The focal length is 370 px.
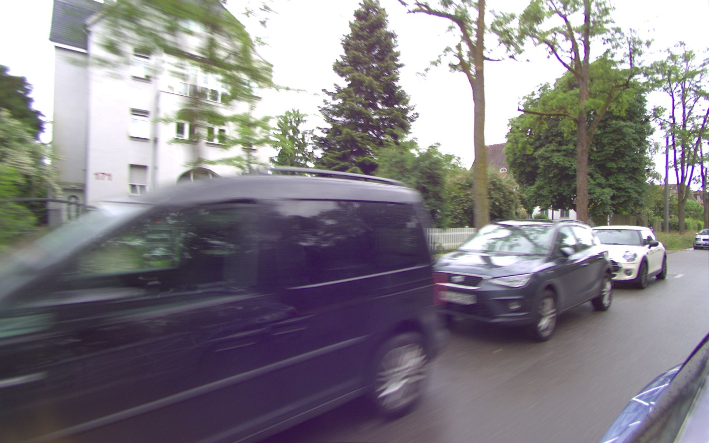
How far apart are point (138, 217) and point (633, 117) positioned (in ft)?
119

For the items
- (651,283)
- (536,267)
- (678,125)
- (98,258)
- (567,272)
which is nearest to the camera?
(98,258)

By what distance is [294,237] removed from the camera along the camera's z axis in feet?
7.74

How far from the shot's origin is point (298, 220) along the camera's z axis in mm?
2401

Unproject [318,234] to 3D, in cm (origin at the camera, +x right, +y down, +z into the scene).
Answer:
(-21, 11, 250)

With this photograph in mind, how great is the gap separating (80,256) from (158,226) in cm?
33

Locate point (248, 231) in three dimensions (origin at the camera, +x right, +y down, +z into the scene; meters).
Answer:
(-0.57, 0.08, 2.07)

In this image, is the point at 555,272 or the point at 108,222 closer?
the point at 108,222

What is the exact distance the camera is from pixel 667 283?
29.3ft

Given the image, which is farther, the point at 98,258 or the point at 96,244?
the point at 98,258

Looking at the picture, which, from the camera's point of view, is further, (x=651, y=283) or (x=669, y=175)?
(x=669, y=175)

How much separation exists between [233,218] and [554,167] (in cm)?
3587

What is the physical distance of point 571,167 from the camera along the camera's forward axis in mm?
28222

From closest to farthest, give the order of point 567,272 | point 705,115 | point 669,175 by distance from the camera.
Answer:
point 567,272 → point 705,115 → point 669,175

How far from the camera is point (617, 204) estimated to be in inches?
1251

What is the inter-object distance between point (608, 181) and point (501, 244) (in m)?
27.2

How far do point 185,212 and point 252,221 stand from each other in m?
0.37

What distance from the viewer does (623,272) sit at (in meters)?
8.36

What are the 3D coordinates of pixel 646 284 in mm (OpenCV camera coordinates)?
(6797, 1491, 8413)

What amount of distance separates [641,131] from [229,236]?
3508cm

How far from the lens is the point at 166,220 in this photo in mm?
1807

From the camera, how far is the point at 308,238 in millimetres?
2360

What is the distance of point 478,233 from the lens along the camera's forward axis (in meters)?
6.27
